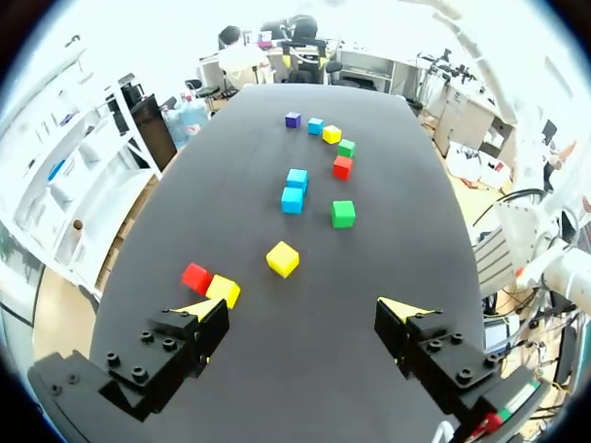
Question: What is the distance between the camera and the spot at pixel column 463, row 154?
Answer: 138.4 centimetres

Question: How much extra depth does the spot at pixel column 257, row 292 have over the spot at pixel column 264, row 360?
Answer: 5.4 centimetres

Question: Say the depth of the spot at pixel column 343, row 114.
Answer: 54.5 centimetres

Question: How far is the spot at pixel column 373, row 77 from where the picture was taken?
Answer: 217.8 centimetres

Question: Distance from the spot at pixel column 463, row 154 to the spot at pixel column 373, row 77?
Answer: 166.9 centimetres

Question: Kindly provide the distance between the spot at pixel column 257, row 292 and the spot at pixel column 343, row 114.
Answer: 54.4 centimetres

Question: What is the distance between the spot at pixel column 399, row 359 and the spot at pixel column 264, row 360, measured point to point?
Answer: 19.4 centimetres

